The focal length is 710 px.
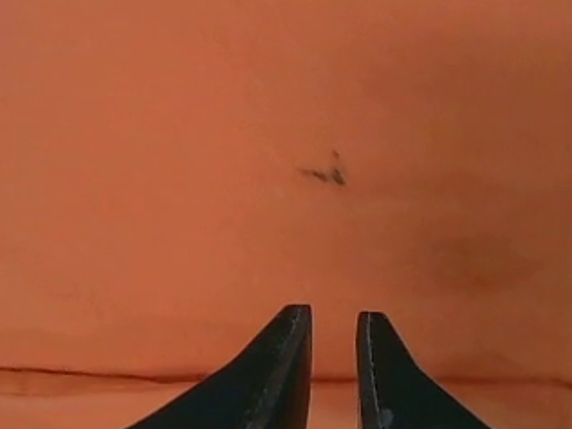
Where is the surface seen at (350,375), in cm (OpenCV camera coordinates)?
(2.6, 6.4, 27.6)

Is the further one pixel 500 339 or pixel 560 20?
pixel 500 339

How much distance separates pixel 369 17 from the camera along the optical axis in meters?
0.222

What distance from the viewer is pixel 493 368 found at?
0.259 m

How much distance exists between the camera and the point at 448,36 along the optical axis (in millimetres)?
219

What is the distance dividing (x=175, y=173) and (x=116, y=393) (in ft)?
0.347

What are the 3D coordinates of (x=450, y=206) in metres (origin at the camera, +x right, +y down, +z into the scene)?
(0.057, -0.003, 0.240)

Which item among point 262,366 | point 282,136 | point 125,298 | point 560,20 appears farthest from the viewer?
point 125,298

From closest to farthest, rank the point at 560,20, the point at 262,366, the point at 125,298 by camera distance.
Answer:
the point at 262,366 < the point at 560,20 < the point at 125,298

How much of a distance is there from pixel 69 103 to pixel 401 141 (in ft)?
0.381

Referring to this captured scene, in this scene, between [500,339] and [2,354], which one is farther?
[2,354]

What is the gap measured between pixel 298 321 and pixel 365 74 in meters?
0.118

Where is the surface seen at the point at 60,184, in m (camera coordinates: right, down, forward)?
(-0.082, -0.011, 0.270)

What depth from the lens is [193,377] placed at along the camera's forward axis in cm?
29.2

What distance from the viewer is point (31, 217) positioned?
0.278 m

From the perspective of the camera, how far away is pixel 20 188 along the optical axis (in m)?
0.274

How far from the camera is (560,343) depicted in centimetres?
24.9

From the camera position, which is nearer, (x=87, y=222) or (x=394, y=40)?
(x=394, y=40)

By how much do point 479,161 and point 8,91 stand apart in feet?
0.542

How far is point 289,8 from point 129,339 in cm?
14.7

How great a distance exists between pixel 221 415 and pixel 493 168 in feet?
0.549

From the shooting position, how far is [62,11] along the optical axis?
0.801 feet

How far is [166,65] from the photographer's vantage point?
0.243 metres
